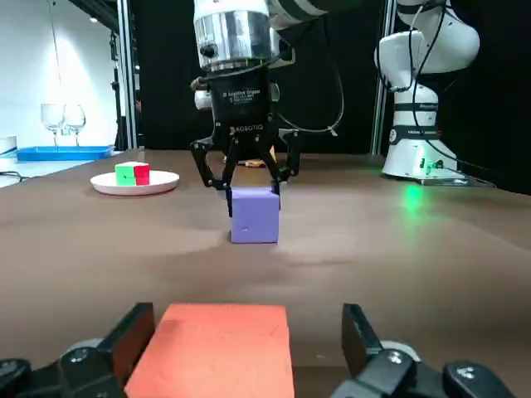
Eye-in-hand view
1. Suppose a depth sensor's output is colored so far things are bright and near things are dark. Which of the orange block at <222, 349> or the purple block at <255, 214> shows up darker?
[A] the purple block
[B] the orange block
[B] the orange block
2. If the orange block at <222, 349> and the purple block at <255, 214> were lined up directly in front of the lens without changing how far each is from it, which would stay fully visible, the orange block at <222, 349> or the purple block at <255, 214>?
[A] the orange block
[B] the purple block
[A] the orange block
